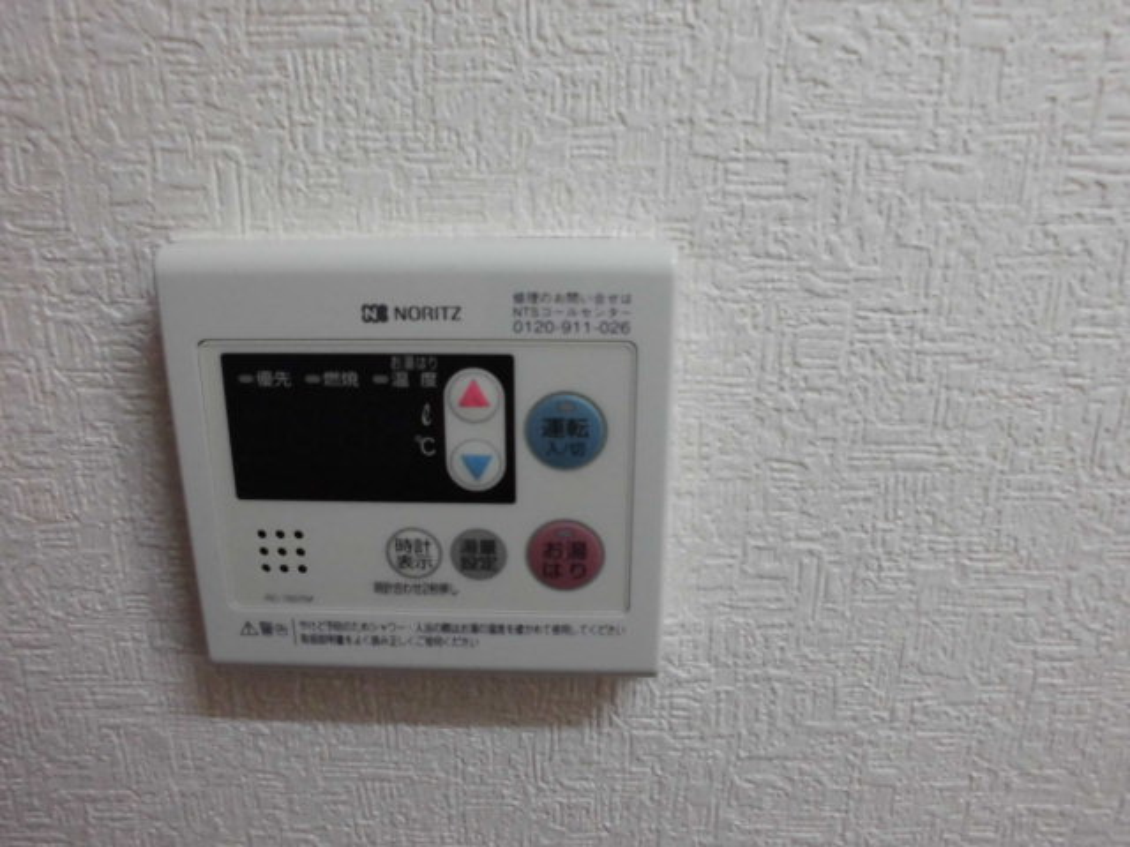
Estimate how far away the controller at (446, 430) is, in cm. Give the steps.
Opposite edges: (177, 455), (667, 455)
Physical size ≈ 13.5 cm
Size in pixels = 667 - 177 = 490 px
Focal length ≈ 850 px
Depth = focal length · physical size / size in pixels = 850 · 13.5 / 490 = 23.4 cm
